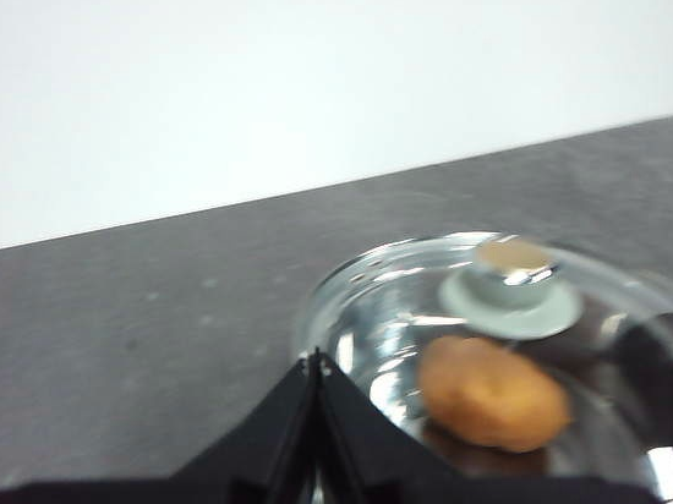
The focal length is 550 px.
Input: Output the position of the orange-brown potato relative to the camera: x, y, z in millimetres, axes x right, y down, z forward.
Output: (105, 81, 336)
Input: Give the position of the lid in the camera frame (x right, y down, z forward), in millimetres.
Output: (196, 47, 376)
